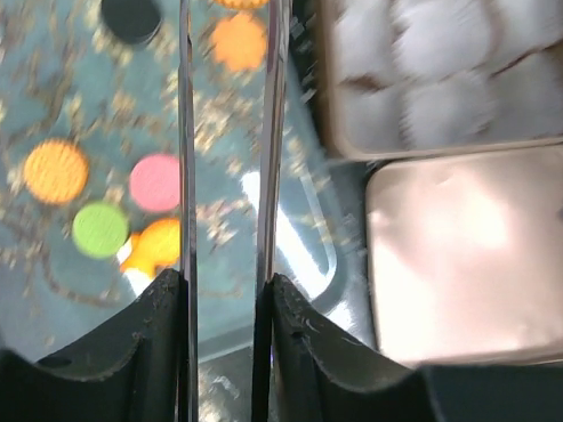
In relation to the orange fish, is the round orange cookie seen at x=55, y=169 right or left in the image?
left
If the robot picked up the round orange cookie, which way would it have to carry it in the image to reach the orange fish, down or up?
down
Would the round orange cookie be too wide to fit between fingers spread 2 centimetres apart? Return a boolean.
true
